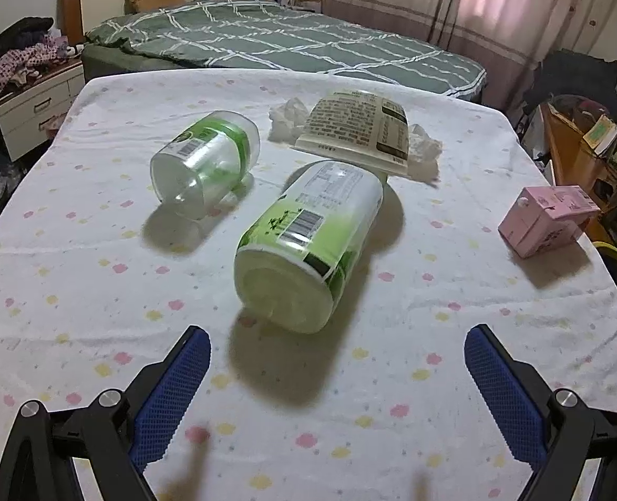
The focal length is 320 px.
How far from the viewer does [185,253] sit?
0.635ft

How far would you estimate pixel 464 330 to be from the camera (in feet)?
0.592

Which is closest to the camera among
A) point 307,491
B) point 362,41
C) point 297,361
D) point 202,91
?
point 307,491

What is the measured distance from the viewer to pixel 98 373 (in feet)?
0.438

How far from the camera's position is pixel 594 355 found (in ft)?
0.558

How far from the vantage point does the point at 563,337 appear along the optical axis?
18.0 cm

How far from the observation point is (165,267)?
7.27 inches

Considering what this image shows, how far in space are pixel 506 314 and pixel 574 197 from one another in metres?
0.149

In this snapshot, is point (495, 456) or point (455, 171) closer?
point (495, 456)

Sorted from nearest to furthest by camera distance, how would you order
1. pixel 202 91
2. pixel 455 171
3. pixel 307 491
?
pixel 307 491, pixel 455 171, pixel 202 91

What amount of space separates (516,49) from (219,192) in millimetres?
3018

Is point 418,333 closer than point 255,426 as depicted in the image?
No

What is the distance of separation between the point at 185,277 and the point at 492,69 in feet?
9.928

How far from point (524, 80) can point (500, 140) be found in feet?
8.588

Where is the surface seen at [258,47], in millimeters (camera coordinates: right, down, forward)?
(-230, -865, 1173)

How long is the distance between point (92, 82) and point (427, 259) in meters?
0.453

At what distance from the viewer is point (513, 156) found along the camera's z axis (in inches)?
13.83

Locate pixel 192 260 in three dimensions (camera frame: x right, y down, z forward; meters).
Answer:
(-0.072, 0.007, 0.191)

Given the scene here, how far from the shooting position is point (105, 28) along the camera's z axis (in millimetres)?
1304

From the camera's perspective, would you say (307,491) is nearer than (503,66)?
Yes

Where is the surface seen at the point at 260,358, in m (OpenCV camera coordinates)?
(-0.025, 0.055, 0.156)

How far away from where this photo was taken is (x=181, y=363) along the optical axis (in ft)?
0.294
